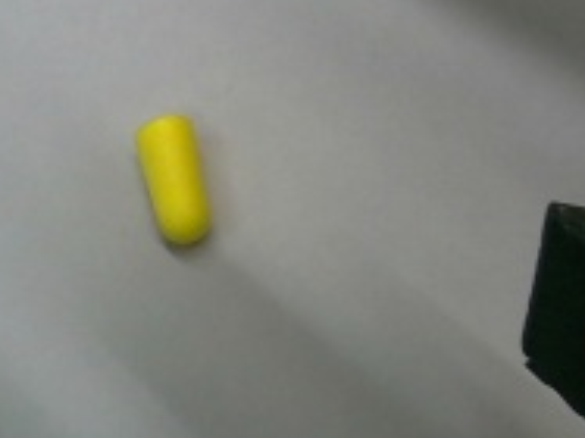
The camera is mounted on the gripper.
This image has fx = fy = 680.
Could you check if the spot at 367,339 is closer to the camera than 5 cm? Yes or no? no
Tell me the distance from the viewpoint to the spot at 401,323. Measure in centimetres. Round it. roughly 13 cm
How far is the spot at 226,114 from where the picture was taken? Measure in centimetres. Round it. roughly 15 cm
How much is the distance from the spot at 367,339 to the spot at 226,114? Measure in centimetres. Round it. roughly 6 cm
